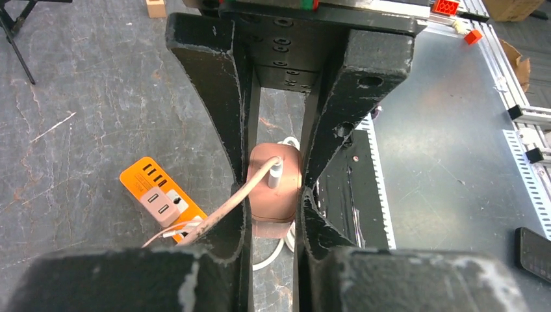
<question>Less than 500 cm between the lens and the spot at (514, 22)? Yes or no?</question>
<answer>Yes</answer>
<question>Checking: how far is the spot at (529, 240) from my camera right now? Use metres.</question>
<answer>0.504 m</answer>
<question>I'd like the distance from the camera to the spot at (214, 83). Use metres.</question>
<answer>0.102 m</answer>
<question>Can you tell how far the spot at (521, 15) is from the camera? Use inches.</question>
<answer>94.1 in</answer>
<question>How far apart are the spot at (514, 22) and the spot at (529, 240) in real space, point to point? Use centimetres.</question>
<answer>288.0 cm</answer>
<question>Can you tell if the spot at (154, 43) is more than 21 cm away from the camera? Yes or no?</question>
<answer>Yes</answer>
